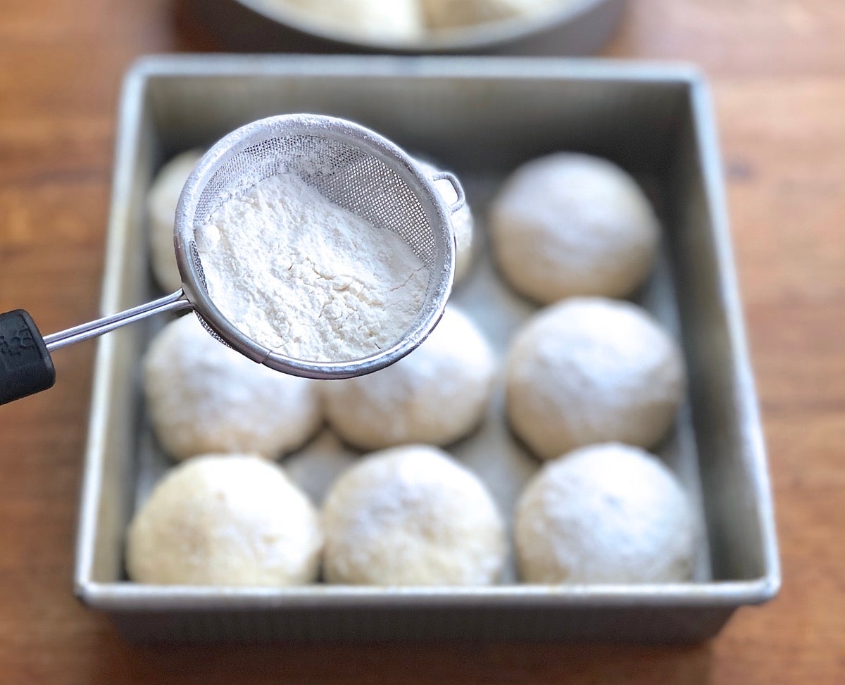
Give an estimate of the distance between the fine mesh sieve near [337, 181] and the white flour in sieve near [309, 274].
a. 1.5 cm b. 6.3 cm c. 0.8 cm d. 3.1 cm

d

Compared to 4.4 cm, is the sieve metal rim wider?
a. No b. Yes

b

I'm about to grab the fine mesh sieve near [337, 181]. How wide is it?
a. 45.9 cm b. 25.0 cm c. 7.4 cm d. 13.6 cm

c

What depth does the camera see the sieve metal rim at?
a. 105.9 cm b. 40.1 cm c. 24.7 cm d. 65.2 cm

b

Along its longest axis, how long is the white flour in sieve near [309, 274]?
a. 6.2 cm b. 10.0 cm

a

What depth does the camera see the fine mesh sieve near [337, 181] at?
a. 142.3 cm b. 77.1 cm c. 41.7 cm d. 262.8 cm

c

